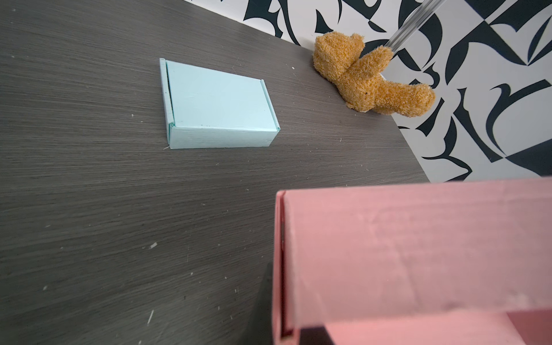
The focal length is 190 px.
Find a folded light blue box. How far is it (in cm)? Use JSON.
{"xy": [218, 101], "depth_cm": 26.7}
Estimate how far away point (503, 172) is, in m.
0.501
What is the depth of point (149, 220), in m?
0.204
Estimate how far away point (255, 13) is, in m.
0.497
